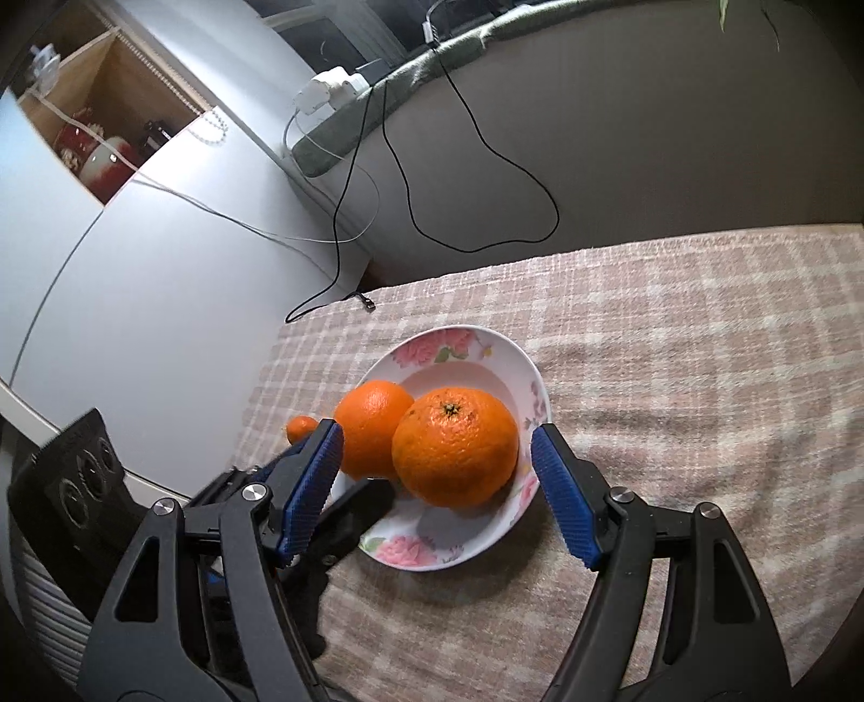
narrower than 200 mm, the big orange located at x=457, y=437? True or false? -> True.
